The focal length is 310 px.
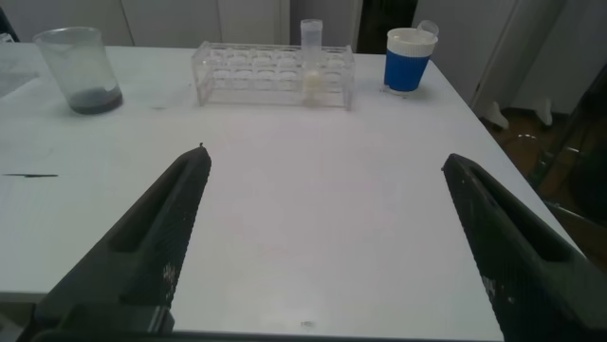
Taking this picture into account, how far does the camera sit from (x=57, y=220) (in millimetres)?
306

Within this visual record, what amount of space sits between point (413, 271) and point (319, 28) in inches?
13.56

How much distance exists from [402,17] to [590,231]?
1.188 meters

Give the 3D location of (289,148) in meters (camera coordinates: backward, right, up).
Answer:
(-0.403, -0.015, 0.033)

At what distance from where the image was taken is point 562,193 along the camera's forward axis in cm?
135.8

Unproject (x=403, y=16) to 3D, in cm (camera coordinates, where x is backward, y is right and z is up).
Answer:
(-143.5, 47.9, 73.8)

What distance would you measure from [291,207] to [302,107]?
0.689 feet

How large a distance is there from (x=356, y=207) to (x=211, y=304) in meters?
0.168

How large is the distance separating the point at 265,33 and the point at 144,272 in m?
1.193

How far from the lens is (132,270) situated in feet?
0.231

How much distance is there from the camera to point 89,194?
1.095 feet

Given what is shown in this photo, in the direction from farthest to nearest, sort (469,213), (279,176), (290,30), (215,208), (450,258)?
(290,30) → (279,176) → (215,208) → (450,258) → (469,213)

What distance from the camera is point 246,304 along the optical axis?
0.248 meters

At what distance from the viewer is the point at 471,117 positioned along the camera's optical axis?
47.4cm

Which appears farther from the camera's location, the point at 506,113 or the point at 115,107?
the point at 506,113

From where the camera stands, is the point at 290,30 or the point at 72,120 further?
the point at 290,30

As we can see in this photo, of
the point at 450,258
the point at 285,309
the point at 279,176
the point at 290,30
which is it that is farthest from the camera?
the point at 290,30

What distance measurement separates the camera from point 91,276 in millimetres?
68

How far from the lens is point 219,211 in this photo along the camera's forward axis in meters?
0.320

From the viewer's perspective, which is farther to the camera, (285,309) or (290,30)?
(290,30)

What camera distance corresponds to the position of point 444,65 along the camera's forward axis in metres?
1.557

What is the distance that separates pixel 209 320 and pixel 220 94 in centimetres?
36.4

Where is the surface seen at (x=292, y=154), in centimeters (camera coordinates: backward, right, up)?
(-39.3, -1.1, 2.5)
